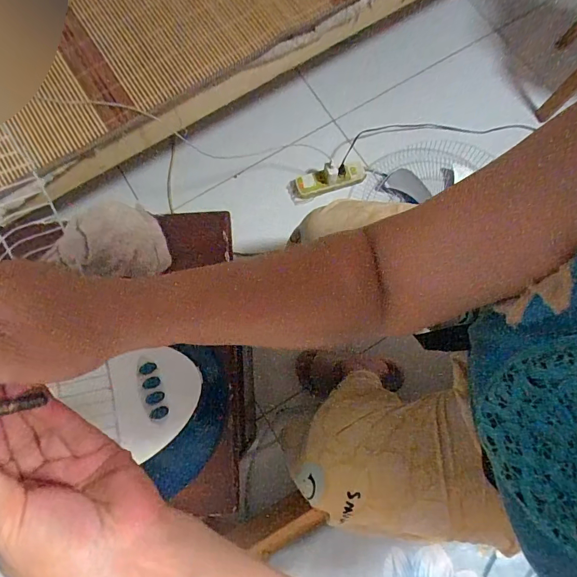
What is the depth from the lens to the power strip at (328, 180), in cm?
104.6
